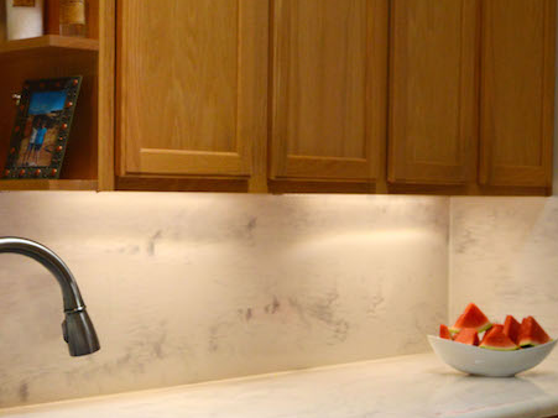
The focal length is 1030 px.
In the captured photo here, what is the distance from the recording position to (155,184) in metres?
2.05

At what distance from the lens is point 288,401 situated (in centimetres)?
240

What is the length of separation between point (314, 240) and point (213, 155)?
82 cm

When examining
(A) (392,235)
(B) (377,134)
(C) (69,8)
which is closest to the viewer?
(C) (69,8)

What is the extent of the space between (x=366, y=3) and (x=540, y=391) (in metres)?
1.03

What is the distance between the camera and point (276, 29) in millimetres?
2334

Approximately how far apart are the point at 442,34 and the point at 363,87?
0.37 m

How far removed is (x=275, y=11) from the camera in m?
2.33

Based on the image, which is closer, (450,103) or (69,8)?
(69,8)

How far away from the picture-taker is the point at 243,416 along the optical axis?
7.23 feet

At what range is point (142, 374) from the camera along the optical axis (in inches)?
96.7

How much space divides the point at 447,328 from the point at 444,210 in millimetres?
581

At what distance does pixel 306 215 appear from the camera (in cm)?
289

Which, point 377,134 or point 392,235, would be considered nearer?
point 377,134

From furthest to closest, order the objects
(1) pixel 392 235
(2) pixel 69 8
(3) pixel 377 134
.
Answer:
(1) pixel 392 235
(3) pixel 377 134
(2) pixel 69 8

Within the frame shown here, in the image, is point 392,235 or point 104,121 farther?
point 392,235

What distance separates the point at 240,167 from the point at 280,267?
631 mm

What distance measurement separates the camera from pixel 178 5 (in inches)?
82.5

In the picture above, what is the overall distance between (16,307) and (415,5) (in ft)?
4.23

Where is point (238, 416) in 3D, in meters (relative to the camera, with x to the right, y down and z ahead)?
(-0.09, 0.44, 2.20)

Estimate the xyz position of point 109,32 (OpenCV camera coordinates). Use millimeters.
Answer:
(-321, -336, 1963)

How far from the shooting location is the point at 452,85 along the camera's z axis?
2881mm

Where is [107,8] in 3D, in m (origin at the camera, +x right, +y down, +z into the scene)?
(-0.32, -0.38, 1.96)
